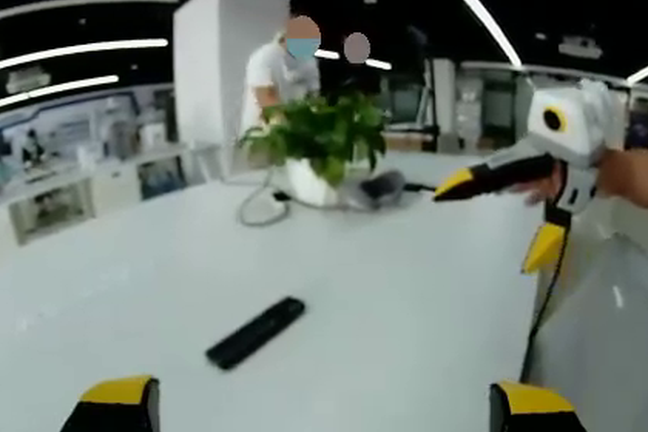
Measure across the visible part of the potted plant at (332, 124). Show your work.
Physical span ≈ 27.7 cm
Edge pixels: (287, 171), (362, 94)
Span in pixels = √((362 − 287)² + (171 − 94)²) = 107 px
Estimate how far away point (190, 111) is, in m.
3.180
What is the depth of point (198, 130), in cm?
315.4
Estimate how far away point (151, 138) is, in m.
3.235
